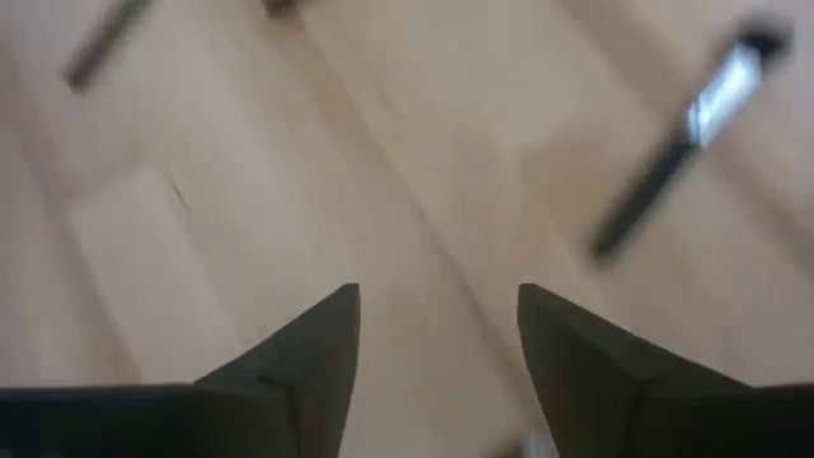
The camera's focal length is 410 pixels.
Operator: How long is a straight line from the fingertips to the brush @ x=688, y=140 in inches?
Robot: 6.1 inches
